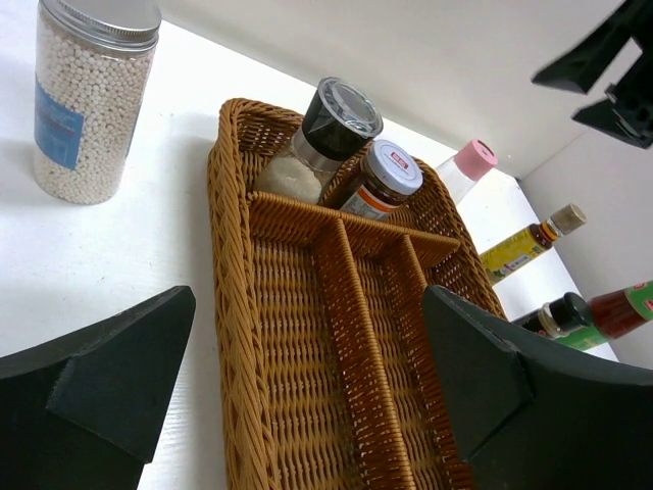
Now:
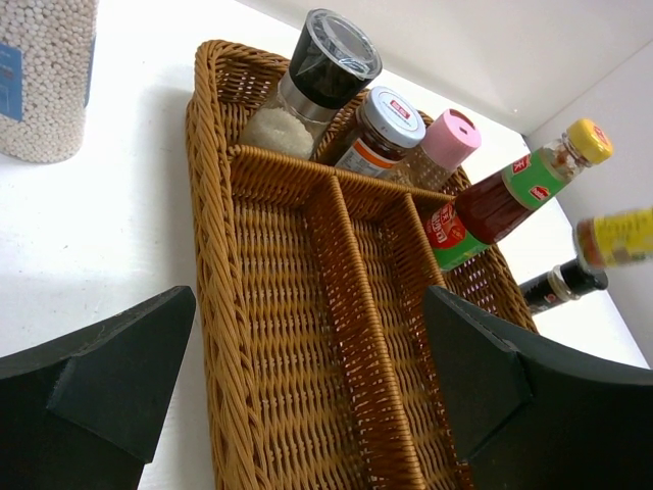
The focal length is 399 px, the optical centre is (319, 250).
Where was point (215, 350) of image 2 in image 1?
[231, 374]
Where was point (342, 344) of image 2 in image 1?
[345, 372]
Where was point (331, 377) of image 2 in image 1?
[334, 403]
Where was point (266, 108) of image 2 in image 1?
[280, 157]
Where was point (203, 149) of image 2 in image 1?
[225, 195]
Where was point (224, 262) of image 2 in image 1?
[243, 294]
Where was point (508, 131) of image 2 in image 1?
[502, 174]
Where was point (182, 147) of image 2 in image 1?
[203, 190]
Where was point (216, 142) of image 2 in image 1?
[237, 188]
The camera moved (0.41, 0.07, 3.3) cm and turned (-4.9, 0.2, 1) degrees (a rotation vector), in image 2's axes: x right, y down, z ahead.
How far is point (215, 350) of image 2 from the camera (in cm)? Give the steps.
Same point in image 1: (231, 374)
Lens distortion: small
Corrected for the turn = (231, 374) rotated by (4.9, -0.2, -1) degrees = (233, 339)
Parallax in x = 233 - 215 = 18 px
Pixels from centre = 233 - 319 = -86 px
Depth = (focal length · move right - pixels from centre · move ahead) / parallax = (399 · 0.41 - (-86) · 3.3) / 18 = (163.59 - (-283.8)) / 18 = 447.39 / 18 = 24.9 cm
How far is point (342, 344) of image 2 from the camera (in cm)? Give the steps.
Same point in image 1: (345, 372)
Lens distortion: small
Corrected for the turn = (345, 372) rotated by (4.9, -0.2, -1) degrees = (345, 335)
Parallax in y = 335 - 344 = -9 px, too small to triangulate
Depth ≈ 29.6 cm
